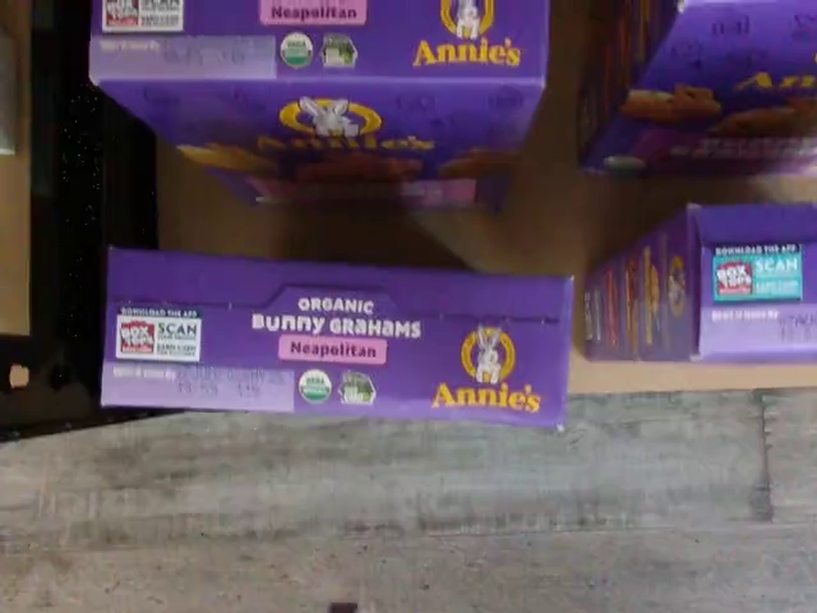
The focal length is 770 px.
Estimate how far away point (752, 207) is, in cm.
22.3
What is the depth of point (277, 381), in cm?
22.4
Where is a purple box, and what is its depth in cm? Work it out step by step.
Location: (308, 101)
Endpoints: (120, 103), (538, 103)
Size in pixels = 538 - 120 = 418 px
Physical size ~ 13.3 cm
Distance from the camera = focal length * physical size / size in pixels = 770 * 13.3 / 418 = 24.5 cm
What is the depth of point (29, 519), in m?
0.50
